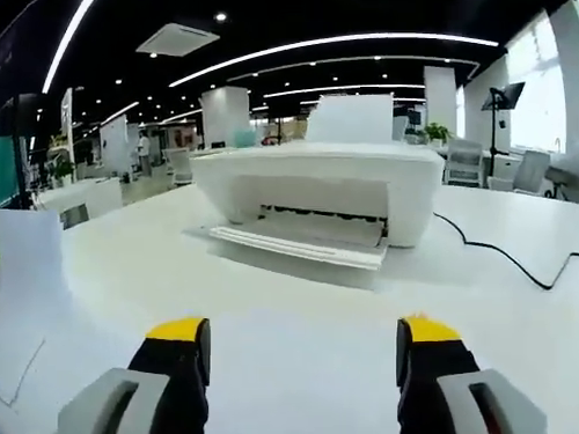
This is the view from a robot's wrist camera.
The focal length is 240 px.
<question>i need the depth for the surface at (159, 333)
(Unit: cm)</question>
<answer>8.2</answer>
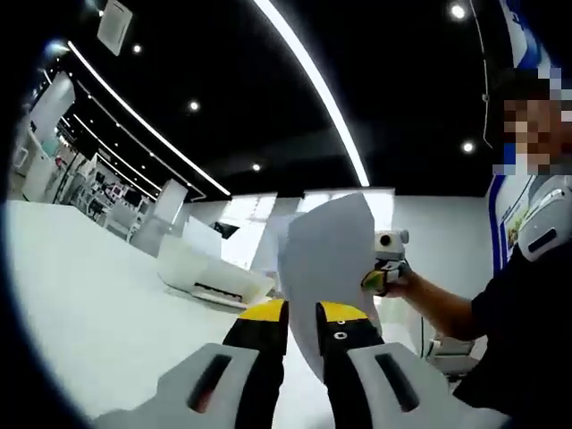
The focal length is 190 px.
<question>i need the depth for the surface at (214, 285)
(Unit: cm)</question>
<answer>58.1</answer>
